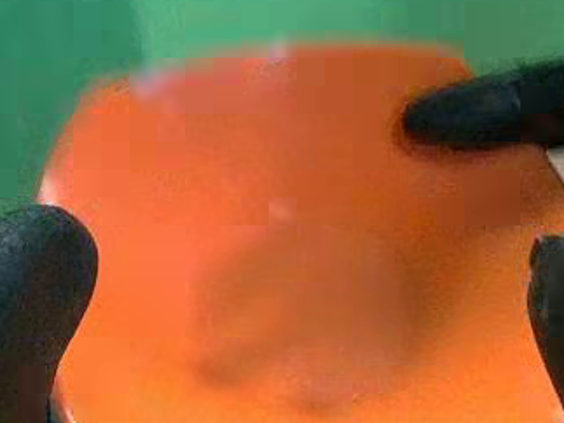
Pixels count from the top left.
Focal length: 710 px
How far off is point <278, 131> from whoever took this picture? 29.9 cm.
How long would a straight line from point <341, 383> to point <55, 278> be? 18.5 cm.
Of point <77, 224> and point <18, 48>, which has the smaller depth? Point <77, 224>.
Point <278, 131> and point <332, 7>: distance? 15.0 cm.
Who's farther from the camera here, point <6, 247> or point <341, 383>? Point <341, 383>.
